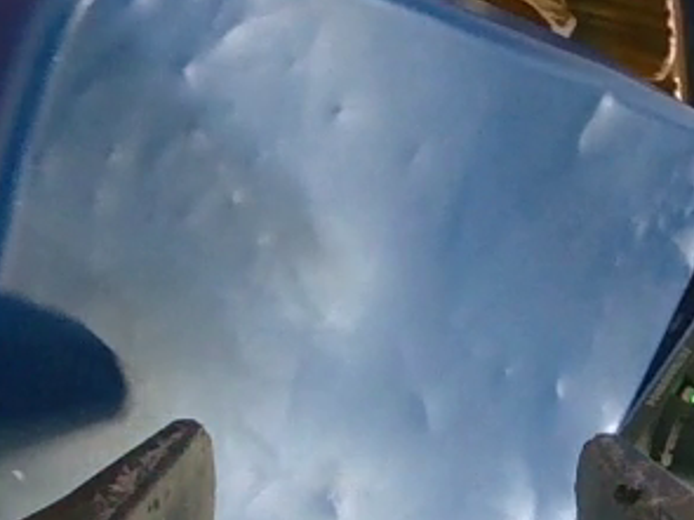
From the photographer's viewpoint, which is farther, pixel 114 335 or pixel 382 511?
pixel 382 511

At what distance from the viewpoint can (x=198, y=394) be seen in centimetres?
15.3

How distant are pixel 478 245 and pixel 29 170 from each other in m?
0.089

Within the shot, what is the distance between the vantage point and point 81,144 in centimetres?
12.3

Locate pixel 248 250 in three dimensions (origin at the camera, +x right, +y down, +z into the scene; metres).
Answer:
(-0.014, -0.001, 0.148)

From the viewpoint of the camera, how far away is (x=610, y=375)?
23.9 centimetres

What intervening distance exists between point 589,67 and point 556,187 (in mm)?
23

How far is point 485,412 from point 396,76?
82 millimetres

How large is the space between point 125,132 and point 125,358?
1.27 inches

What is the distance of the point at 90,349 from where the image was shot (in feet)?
0.444

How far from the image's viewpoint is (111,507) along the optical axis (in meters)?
0.105

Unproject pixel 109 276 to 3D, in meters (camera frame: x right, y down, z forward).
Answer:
(-0.030, 0.002, 0.133)

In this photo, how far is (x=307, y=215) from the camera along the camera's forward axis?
153mm

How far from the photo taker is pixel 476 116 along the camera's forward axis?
0.171 metres

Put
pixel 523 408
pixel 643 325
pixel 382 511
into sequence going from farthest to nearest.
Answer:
pixel 643 325
pixel 523 408
pixel 382 511

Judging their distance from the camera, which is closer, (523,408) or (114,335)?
(114,335)

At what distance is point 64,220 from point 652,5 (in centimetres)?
17.1

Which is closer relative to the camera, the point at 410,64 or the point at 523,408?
the point at 410,64

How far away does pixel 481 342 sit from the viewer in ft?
0.646

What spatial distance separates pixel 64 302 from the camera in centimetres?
13.0

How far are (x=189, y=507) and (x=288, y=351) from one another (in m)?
0.038

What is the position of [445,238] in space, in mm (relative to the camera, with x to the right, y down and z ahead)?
(17, -4, 177)

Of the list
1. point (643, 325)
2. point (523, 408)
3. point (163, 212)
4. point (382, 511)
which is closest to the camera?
point (163, 212)
